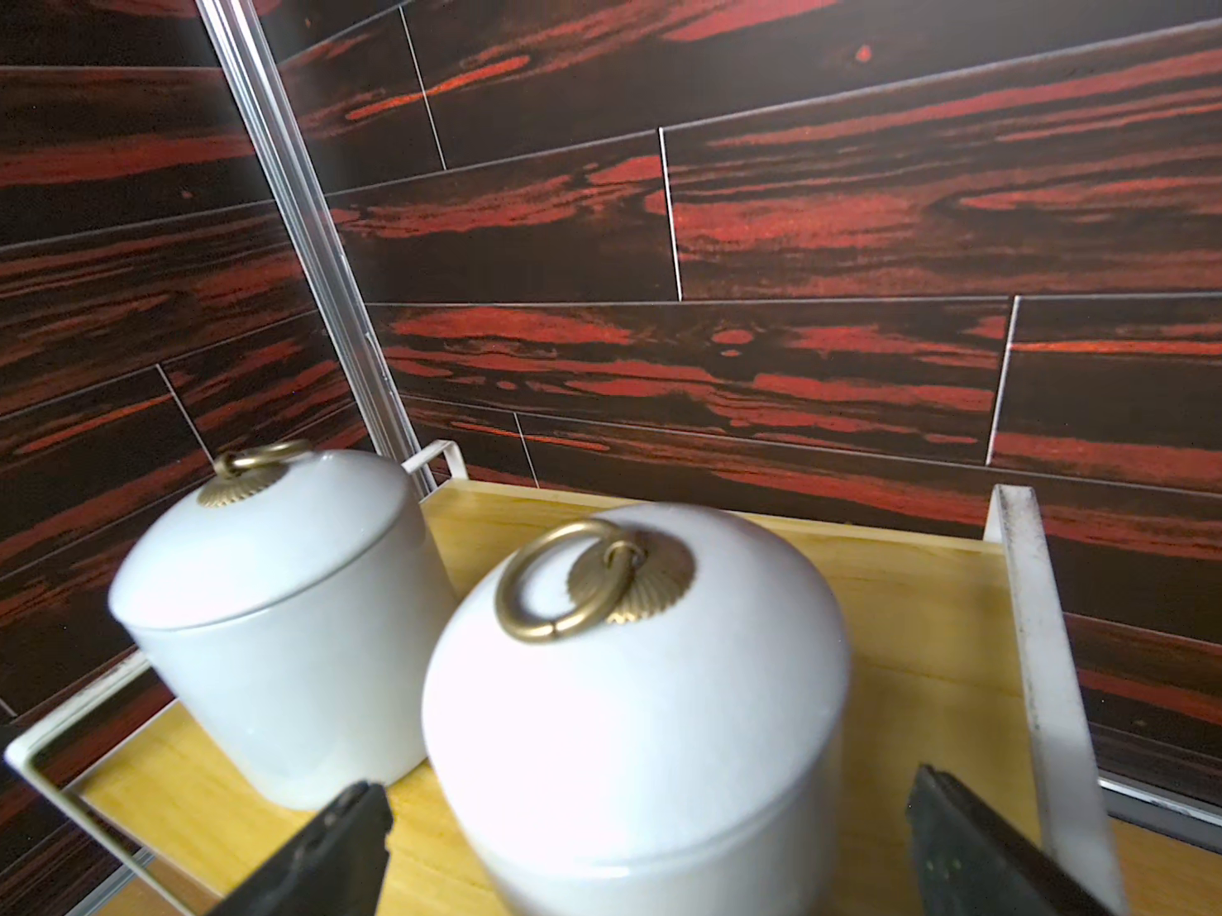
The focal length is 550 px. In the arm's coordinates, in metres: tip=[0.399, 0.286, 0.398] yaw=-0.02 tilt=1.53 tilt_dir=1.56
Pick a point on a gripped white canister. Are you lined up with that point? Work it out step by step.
Gripped white canister: at (281, 593)
Going straight down, the gripper lands at: (638, 808)
Error right in the picture ≈ -0.083 m
Error up in the picture ≈ 0.044 m
Picture right, in the arm's axes = (cos(yaw), sin(yaw)) = (cos(-0.02), sin(-0.02)) = (1.000, -0.020)
Picture up, in the arm's axes = (-sin(yaw), cos(yaw)) = (0.020, 1.000)
Move = error right × picture right + error up × picture up = -0.083 × (1.000, -0.020) + 0.044 × (0.020, 1.000) = (-0.082, 0.046) m
New position = tip + move = (0.399, 0.286) + (-0.082, 0.046) = (0.317, 0.332) m
Distance to move = √((-0.082)² + 0.046²) = 0.094 m
Lined up (within 0.02 m)? 0.094 ≥ 0.02, so no
